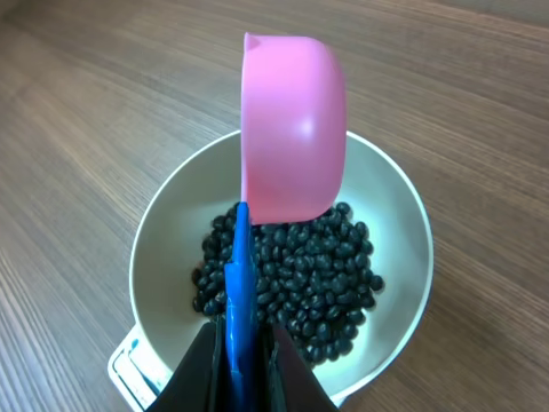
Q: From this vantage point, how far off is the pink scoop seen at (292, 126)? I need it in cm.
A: Approximately 12.1 centimetres
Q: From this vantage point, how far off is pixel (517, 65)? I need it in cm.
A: Approximately 34.0 centimetres
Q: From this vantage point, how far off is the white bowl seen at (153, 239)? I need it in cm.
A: Approximately 23.5 centimetres
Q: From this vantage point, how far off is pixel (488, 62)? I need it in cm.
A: Approximately 34.8 centimetres
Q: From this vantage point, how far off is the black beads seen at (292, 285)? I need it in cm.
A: Approximately 23.4 centimetres
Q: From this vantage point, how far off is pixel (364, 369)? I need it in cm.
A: Approximately 19.1 centimetres
